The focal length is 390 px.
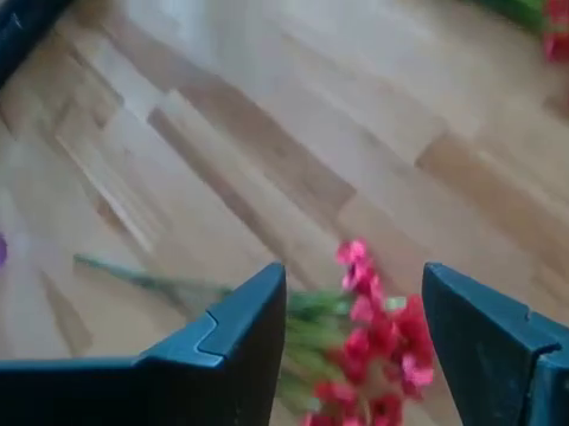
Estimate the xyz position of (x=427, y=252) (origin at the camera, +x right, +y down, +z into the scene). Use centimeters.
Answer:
(10.8, 3.0, 28.1)

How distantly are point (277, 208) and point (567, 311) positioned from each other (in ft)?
0.755

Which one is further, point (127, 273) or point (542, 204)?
point (127, 273)

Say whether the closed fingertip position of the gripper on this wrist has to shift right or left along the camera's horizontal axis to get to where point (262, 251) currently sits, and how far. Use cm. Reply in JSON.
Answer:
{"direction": "left", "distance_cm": 4.0}

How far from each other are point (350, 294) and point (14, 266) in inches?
15.05

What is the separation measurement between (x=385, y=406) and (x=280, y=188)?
0.192 m

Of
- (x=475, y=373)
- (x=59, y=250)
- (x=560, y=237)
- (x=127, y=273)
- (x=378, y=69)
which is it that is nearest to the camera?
(x=475, y=373)

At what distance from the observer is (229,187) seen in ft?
1.189

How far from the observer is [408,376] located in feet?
0.822

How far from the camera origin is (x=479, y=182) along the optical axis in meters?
0.275

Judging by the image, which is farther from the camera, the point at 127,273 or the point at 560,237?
the point at 127,273

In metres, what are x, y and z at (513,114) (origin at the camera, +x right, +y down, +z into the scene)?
(0.175, -0.076, 0.275)

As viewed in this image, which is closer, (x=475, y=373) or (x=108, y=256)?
(x=475, y=373)

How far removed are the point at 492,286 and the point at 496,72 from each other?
16.8 centimetres

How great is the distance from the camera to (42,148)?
477 mm

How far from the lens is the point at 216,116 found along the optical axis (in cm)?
38.6

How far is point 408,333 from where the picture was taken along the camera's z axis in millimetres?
254

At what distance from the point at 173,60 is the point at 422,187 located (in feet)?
0.976

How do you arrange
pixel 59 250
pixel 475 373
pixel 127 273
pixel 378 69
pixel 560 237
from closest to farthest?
pixel 475 373
pixel 560 237
pixel 378 69
pixel 127 273
pixel 59 250

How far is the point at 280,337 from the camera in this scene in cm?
9.4

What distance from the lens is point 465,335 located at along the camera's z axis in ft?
0.252

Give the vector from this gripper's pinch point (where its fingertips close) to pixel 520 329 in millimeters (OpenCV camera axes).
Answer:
(19, 1, -44)

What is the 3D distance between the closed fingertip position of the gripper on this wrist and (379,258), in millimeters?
194

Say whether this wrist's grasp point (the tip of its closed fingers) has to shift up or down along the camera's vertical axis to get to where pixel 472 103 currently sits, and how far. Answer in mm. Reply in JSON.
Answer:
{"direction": "up", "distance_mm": 106}

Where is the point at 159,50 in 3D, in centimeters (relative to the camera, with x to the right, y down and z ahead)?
(-13.5, -17.8, 43.6)

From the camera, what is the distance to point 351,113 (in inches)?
12.94

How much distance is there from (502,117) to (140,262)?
1.129 ft
